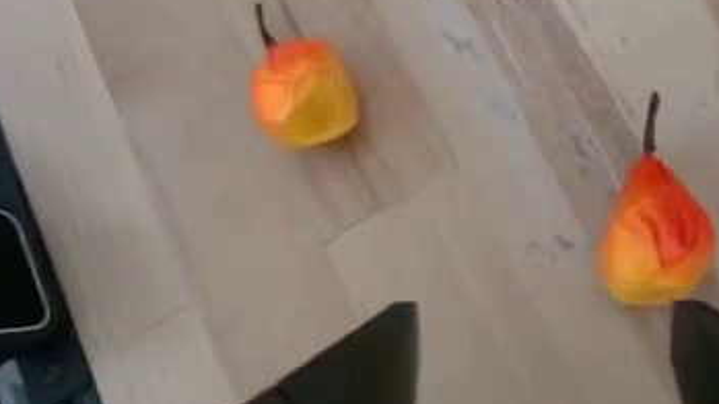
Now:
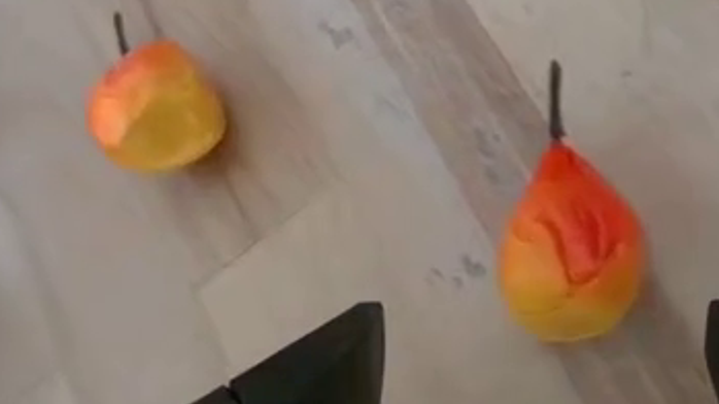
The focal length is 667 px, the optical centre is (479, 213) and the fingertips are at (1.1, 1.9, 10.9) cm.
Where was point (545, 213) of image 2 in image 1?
[644, 210]
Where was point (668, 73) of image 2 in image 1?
out of view
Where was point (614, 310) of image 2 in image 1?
[688, 285]
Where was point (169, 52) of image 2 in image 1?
[323, 48]
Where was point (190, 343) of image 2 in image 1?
[316, 291]
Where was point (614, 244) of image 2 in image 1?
[696, 238]
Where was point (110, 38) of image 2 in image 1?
[247, 22]
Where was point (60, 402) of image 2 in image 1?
[193, 332]
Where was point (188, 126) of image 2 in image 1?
[335, 111]
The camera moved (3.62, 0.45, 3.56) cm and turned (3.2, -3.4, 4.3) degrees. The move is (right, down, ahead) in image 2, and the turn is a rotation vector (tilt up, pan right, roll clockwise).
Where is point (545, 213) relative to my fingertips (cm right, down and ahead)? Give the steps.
Same point in image 1: (644, 210)
Lens distortion: small
Corrected for the turn = (644, 210) rotated by (-3.2, 3.4, -4.3) degrees = (688, 233)
Shift in x = 688 - 545 = 143 px
Pixels from centre = 688 - 479 = 209 px
Depth = (focal length × move right - pixels from centre × move ahead) / shift = (667 × 3.62 - 209 × 3.56) / 143 = (2414.54 - 744.04) / 143 = 1670.5 / 143 = 11.7 cm
Right of the camera = (x - centre x) × depth / focal length = (545 - 479) × 11.7 / 667 = 1.2 cm
Down from the camera = (y - centre y) × depth / focal length = (213 - 213) × 11.7 / 667 = 0.0 cm
Offset = (right, down, depth) - fingertips = (1.2, 0.0, 11.7) - (1.1, 1.9, 10.9) = (0.1, -1.9, 0.8) cm
Is that point where the fingertips would close? maybe
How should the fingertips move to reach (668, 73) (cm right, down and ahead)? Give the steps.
Same point in image 1: out of view, so can't triangulate
Depth ≈ 13.3 cm
Right of the camera = (x - centre x) × depth / focal length = (668 - 479) × 13.3 / 667 = 3.8 cm
Down from the camera = (y - centre y) × depth / focal length = (73 - 213) × 13.3 / 667 = -2.8 cm
Offset = (right, down, depth) - fingertips = (3.8, -2.8, 13.3) - (1.1, 1.9, 10.9) = (2.7, -4.7, 2.4) cm
Is that point where the fingertips would close? no
